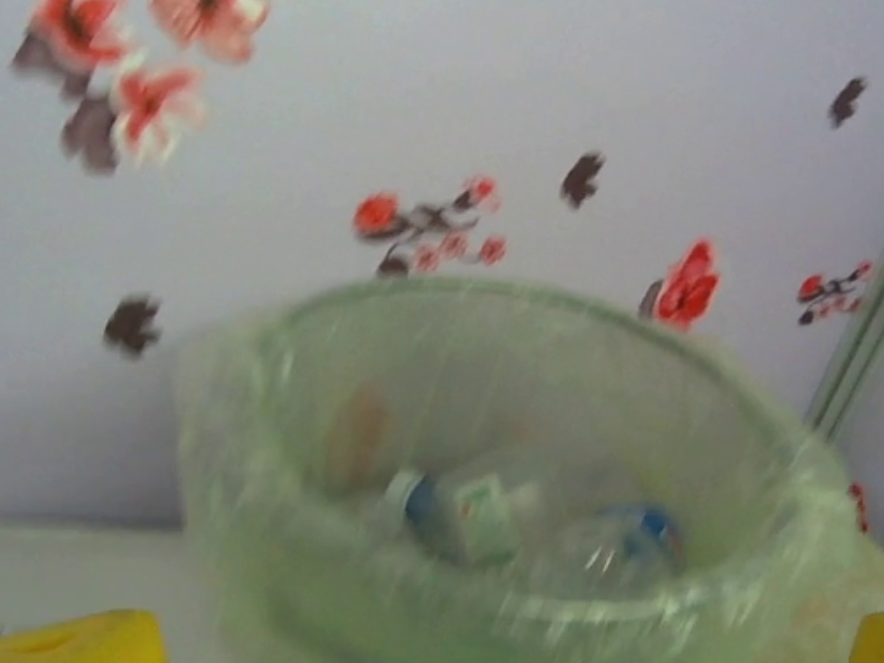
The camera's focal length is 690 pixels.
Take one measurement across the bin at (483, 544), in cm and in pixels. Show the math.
True span ~ 25.7 cm
Edges: (195, 544), (853, 544)
Span in pixels = 853 - 195 = 658 px
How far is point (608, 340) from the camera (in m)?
0.433
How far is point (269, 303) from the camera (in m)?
0.470
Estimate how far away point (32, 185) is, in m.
0.374
